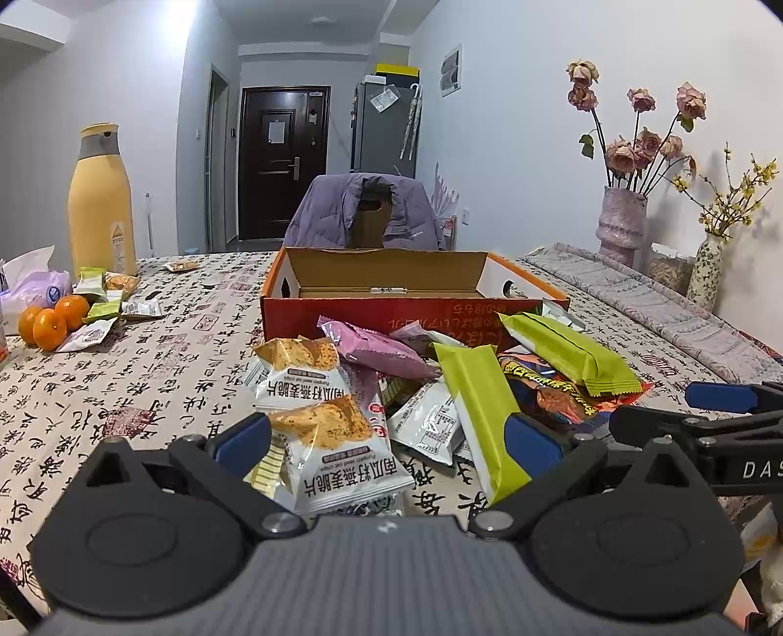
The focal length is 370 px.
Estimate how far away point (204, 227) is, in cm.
316.2
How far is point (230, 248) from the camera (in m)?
4.07
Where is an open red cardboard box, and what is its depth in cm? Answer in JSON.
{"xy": [343, 313], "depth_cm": 32.9}
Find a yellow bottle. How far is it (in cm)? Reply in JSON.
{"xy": [101, 206], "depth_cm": 47.2}
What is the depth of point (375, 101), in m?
2.76
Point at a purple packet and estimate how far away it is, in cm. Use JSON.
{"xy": [372, 350], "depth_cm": 25.4}
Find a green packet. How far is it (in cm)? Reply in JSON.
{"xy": [485, 416], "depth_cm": 22.1}
